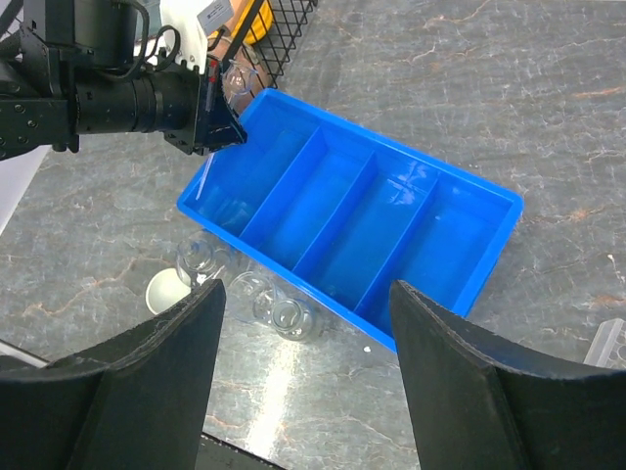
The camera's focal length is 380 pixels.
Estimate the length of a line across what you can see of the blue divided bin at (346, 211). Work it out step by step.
Real size ≈ 19.3 cm
Edge pixels: (302, 289), (395, 142)
Size in the image = sqrt((395 - 302)^2 + (289 - 142)^2) = 174 px
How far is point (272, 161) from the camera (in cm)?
55.6
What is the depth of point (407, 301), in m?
0.122
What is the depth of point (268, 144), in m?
0.552
